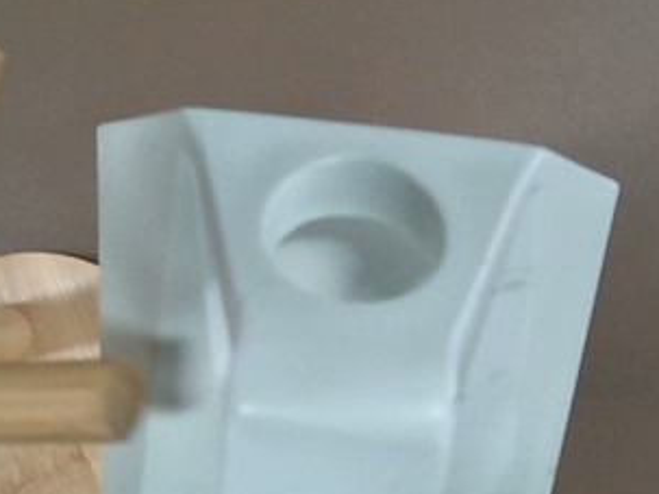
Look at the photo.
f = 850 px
Between the cup at (329, 440) and the spot at (451, 20), the one that lies farther from the camera is the spot at (451, 20).
The spot at (177, 151) has a depth from the camera of 129 mm.
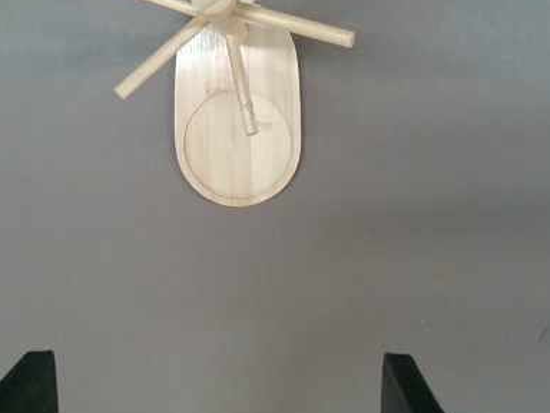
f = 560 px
The rack at (238, 157) has a depth from the camera of 609 mm.
